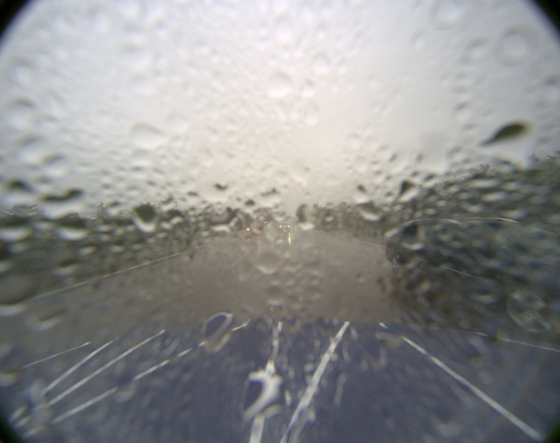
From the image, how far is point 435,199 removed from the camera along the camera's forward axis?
36.9 m

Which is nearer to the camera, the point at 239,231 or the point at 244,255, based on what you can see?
the point at 244,255

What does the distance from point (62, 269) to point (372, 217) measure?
6557 centimetres

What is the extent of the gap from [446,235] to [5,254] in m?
14.2

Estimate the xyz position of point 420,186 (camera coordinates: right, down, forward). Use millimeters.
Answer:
(31197, -8324, 44012)

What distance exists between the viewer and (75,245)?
9.16m

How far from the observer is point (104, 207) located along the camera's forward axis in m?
72.6

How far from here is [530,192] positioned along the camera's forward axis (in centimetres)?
2602

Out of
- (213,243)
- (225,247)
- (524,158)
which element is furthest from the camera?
(524,158)

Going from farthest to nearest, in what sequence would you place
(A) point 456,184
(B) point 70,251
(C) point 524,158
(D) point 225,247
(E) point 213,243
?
(A) point 456,184 > (C) point 524,158 > (E) point 213,243 > (D) point 225,247 > (B) point 70,251

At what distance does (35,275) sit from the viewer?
24.4ft

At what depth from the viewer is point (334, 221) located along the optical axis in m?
35.3

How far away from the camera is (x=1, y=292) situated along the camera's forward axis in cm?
551

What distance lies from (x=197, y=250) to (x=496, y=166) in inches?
1689

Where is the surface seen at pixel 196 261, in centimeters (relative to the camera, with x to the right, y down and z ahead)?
(-385, 173, 891)

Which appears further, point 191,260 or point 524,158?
point 524,158

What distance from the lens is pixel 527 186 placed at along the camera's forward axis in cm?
2580

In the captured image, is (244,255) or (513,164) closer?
(244,255)

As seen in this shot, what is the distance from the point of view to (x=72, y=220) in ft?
57.2

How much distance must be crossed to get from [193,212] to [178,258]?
2599 cm

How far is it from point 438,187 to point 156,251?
45.4m

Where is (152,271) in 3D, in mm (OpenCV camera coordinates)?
(-4839, 1778, 7388)

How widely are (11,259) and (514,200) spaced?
1629 inches
